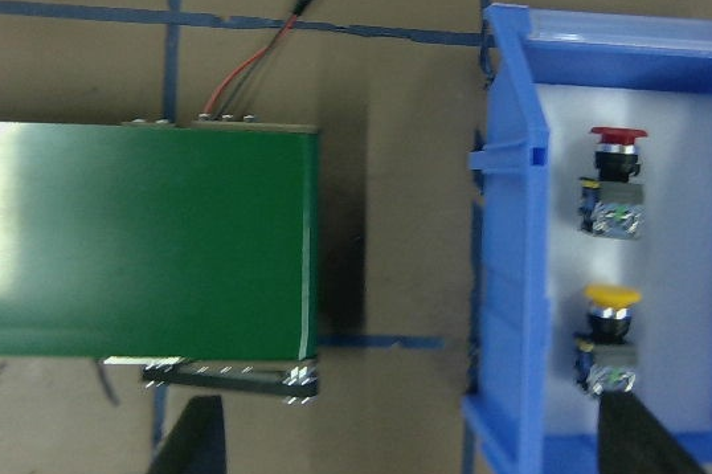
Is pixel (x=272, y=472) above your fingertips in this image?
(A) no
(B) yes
A

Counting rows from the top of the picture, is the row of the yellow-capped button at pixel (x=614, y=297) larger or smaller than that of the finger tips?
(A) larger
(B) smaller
B

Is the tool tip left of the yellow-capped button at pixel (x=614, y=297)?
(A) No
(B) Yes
B

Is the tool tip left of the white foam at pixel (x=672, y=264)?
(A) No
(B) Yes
B

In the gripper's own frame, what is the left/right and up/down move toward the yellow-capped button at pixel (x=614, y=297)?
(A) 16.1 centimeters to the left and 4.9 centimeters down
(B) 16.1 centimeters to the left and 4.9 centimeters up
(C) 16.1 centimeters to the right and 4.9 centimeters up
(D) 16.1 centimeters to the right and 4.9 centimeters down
D

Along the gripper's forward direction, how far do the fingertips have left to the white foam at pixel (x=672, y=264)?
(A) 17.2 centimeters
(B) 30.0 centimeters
B

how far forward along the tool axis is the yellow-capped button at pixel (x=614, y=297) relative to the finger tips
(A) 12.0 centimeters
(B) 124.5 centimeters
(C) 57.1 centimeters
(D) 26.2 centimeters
D

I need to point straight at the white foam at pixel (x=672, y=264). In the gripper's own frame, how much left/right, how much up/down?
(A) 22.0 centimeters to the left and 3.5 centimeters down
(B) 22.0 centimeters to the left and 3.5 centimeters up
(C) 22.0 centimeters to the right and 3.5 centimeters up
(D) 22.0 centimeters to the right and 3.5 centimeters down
D

